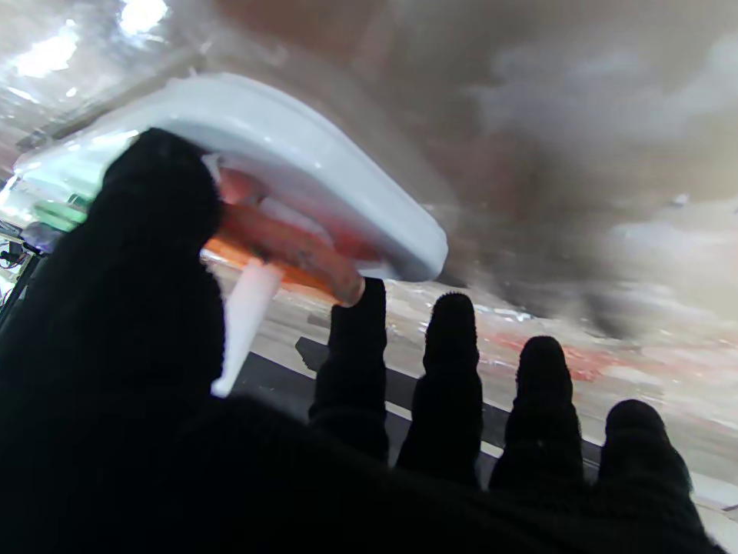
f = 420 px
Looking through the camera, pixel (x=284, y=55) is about 0.073m away.
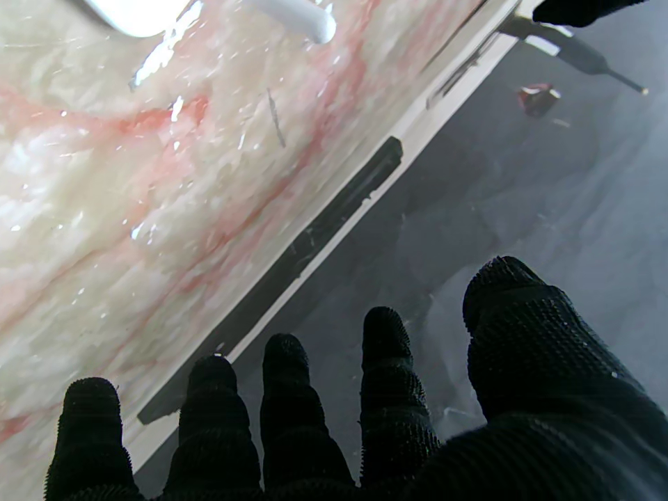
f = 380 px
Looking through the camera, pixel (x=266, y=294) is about 0.579m away.
